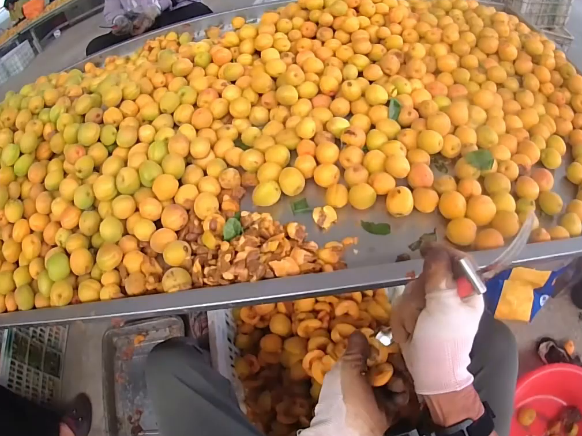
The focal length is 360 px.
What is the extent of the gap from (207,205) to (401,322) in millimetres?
379

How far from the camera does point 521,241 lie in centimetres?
24.5

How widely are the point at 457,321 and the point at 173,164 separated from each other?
51.6 centimetres

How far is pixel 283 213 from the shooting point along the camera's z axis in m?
0.617

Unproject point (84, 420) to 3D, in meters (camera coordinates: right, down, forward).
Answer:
(-0.611, 0.533, 0.752)

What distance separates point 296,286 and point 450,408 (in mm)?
246

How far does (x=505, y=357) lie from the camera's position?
0.380 metres

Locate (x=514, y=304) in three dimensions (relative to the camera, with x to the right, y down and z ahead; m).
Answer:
(0.564, 0.209, 0.750)

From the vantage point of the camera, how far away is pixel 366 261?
19.54 inches

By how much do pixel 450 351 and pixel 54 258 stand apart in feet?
1.972

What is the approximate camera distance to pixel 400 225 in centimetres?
54.3

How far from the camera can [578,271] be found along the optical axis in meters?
0.724

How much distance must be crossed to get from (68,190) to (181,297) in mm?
326

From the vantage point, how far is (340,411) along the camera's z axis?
266mm

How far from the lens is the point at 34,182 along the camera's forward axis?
0.583 m

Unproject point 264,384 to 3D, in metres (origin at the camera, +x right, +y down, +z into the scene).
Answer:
(-0.060, 0.327, 0.646)

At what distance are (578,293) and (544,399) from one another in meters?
0.336

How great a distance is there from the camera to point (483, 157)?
1.774 ft
